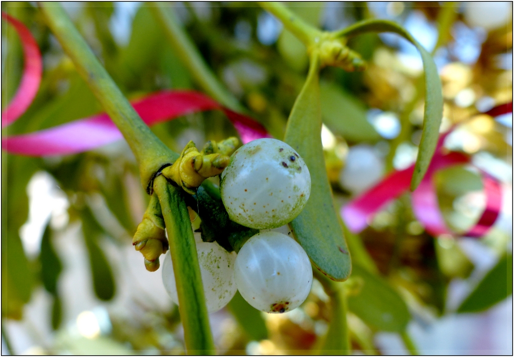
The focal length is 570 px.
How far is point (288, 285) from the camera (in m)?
0.052
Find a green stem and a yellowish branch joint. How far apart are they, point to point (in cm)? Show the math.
Green stem: at (186, 269), depth ≈ 4.7 cm
Yellowish branch joint: at (200, 163), depth ≈ 4.9 cm
Gap across the image ≈ 0.9 cm
Depth gap = 4.9 − 4.7 = 0.2 cm
Total distance = √(gap across the image² + depth gap²) = √(0.9² + 0.2²) = 0.9 cm
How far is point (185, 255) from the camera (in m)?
0.048
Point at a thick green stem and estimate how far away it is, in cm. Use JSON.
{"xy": [108, 95], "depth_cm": 5.9}
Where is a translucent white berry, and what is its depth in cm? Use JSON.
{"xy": [264, 184], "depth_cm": 5.0}
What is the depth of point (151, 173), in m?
0.053
